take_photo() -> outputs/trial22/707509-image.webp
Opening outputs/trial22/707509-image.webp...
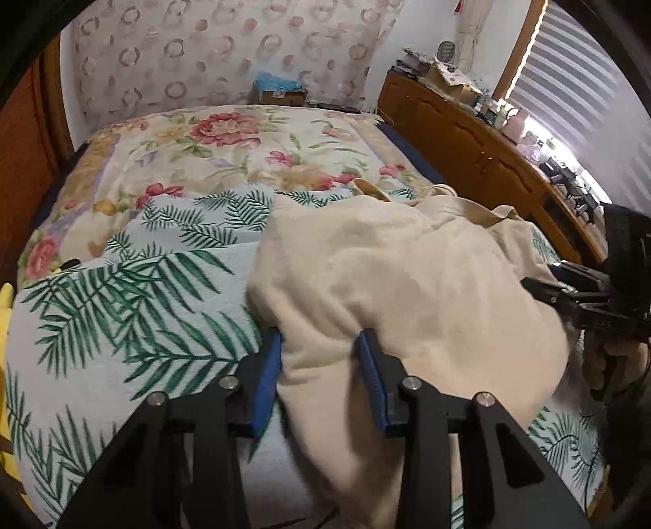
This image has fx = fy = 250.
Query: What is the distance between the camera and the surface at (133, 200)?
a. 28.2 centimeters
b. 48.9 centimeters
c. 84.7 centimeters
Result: b
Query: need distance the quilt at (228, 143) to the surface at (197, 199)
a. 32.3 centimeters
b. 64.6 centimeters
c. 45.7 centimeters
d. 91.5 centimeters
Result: a
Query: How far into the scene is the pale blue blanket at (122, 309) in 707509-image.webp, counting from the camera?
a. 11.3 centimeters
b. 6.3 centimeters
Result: a
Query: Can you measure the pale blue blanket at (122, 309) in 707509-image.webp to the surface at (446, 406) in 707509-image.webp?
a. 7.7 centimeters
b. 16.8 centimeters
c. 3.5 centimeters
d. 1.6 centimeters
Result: b
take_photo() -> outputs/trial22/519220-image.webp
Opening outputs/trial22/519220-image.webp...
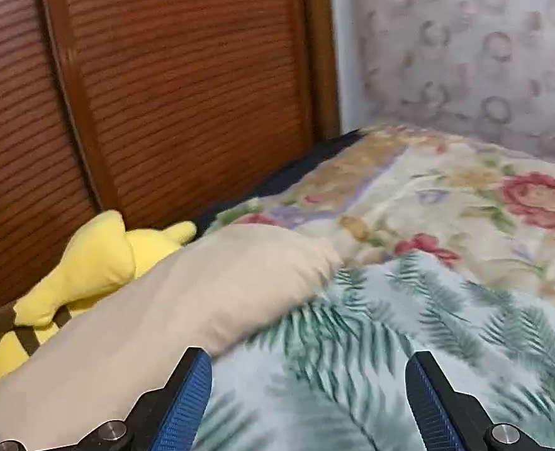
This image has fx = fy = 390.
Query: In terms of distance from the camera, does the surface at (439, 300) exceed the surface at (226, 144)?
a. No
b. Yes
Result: a
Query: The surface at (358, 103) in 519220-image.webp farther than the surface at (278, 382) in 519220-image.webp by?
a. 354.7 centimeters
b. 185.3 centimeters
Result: b
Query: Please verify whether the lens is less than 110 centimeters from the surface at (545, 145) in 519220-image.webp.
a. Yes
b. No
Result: b
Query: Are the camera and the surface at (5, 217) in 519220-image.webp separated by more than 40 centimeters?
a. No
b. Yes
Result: b
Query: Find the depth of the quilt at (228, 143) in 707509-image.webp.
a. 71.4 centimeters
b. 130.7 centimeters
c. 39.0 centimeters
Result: a
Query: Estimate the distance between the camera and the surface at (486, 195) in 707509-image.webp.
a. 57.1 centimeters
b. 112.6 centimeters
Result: b
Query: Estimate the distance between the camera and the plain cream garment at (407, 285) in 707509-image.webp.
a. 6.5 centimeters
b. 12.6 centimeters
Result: b
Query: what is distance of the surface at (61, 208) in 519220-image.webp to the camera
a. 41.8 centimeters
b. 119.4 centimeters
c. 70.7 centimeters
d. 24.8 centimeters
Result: c
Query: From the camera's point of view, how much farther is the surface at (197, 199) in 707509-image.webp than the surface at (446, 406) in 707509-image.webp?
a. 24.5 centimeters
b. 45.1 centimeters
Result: b
